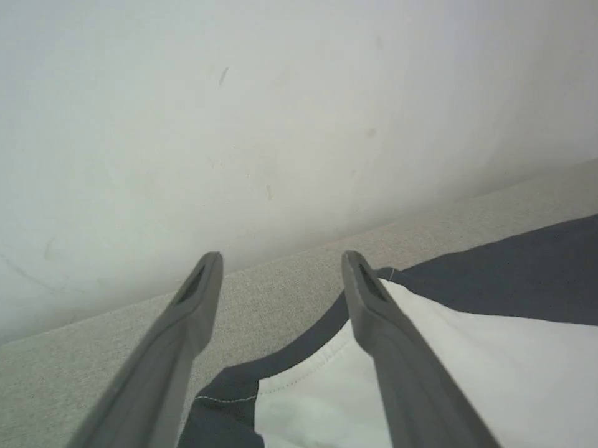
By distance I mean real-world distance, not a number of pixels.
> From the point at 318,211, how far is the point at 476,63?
About 23.0 cm
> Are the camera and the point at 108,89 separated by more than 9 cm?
Yes
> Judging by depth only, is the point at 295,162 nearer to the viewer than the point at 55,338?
No
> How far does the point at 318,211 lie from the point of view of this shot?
About 37.9 cm
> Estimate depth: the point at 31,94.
About 20.9 cm
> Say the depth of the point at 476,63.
About 31.1 cm
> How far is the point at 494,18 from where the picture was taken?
About 28.4 cm
